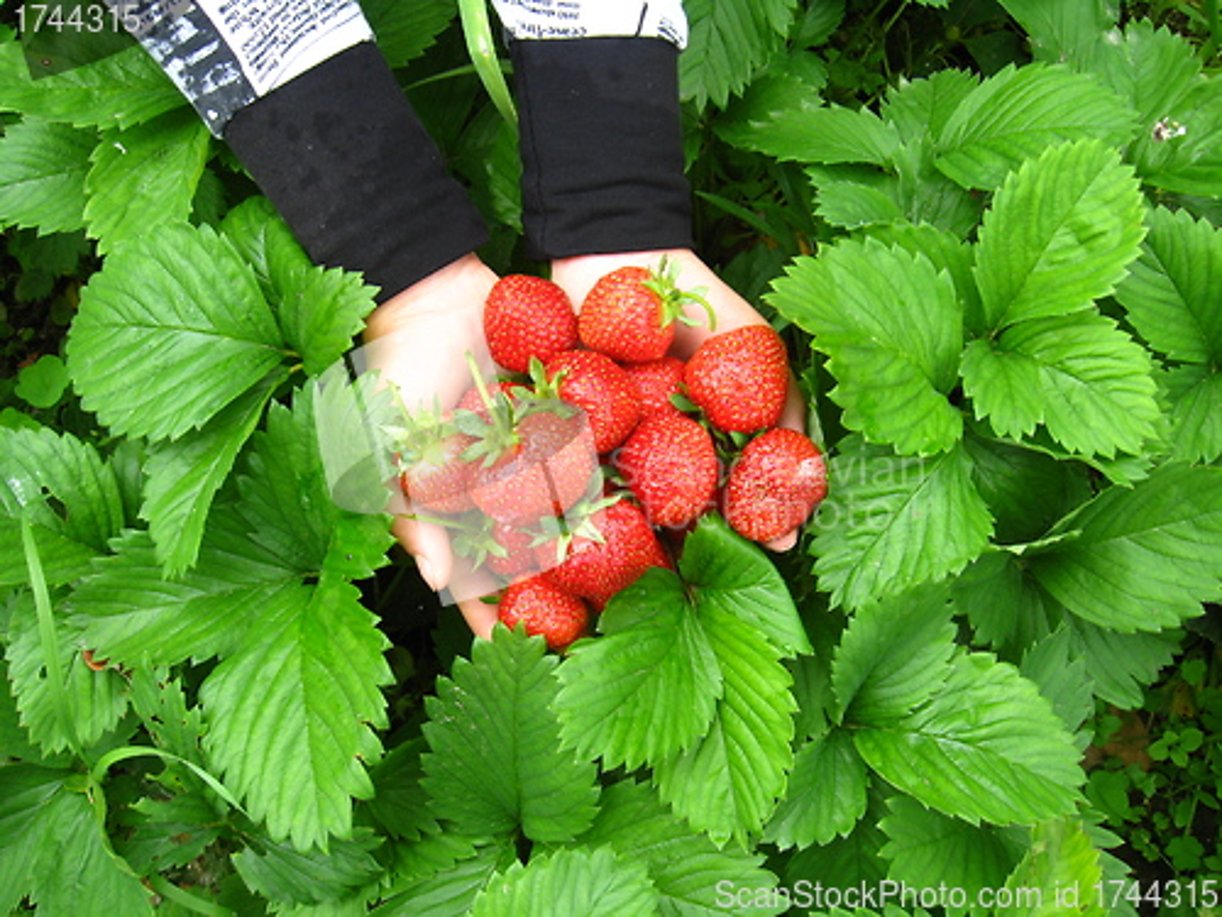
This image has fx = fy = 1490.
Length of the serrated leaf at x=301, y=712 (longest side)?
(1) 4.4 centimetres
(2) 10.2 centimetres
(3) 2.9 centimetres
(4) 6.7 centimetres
2
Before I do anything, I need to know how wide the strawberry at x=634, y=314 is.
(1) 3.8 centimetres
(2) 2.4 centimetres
1
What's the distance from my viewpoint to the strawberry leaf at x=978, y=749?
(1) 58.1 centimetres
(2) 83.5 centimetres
1
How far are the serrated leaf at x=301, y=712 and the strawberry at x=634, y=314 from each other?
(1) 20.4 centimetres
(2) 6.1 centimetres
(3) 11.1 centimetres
1
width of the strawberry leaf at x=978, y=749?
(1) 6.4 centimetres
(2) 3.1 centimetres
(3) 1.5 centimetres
1
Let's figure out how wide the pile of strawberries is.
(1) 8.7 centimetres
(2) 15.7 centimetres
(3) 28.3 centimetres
2
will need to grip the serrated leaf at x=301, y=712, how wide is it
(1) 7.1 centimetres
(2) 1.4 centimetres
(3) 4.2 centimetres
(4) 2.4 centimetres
1
